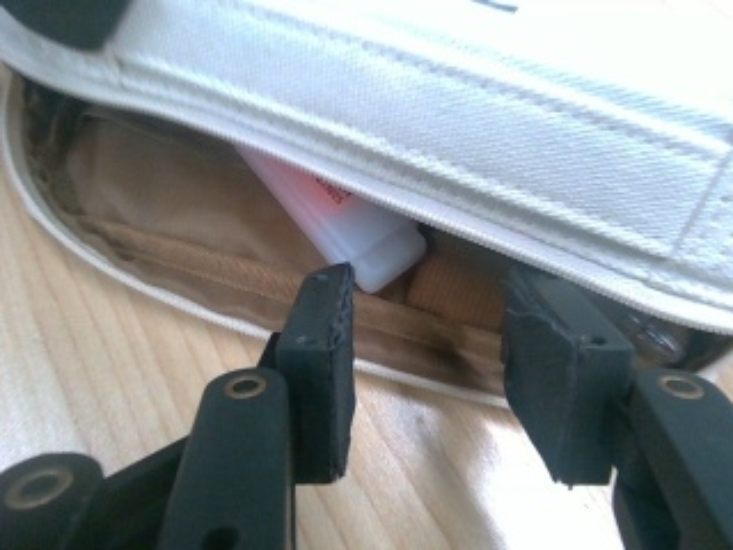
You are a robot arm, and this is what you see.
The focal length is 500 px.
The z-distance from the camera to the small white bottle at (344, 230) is 13.1 centimetres.
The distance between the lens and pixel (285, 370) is 7.3 centimetres.
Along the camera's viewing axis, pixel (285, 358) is 7.2 centimetres out.
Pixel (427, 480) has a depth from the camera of 11.9 centimetres.
